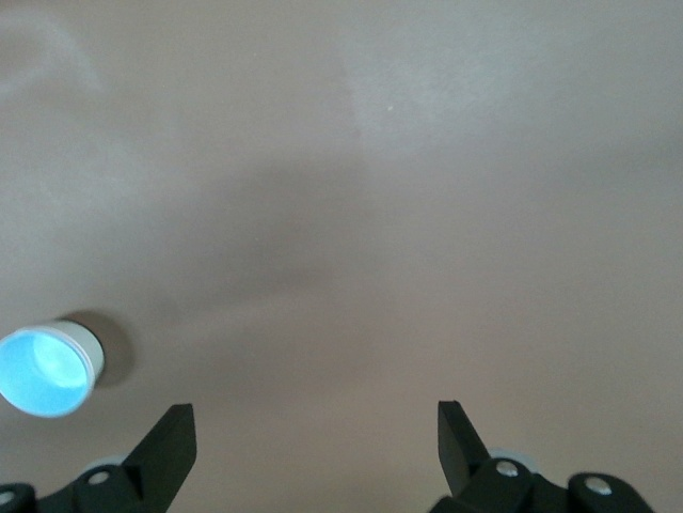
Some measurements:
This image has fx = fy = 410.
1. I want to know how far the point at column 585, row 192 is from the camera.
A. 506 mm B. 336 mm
A. 506 mm
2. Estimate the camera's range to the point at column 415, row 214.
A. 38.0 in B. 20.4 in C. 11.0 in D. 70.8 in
B. 20.4 in
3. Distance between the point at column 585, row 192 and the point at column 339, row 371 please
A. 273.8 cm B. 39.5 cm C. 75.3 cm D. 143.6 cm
B. 39.5 cm
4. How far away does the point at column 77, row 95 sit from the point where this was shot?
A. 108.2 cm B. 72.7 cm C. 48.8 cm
C. 48.8 cm
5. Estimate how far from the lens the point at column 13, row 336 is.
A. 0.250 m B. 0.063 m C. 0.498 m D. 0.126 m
C. 0.498 m
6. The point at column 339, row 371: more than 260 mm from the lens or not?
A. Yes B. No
A. Yes
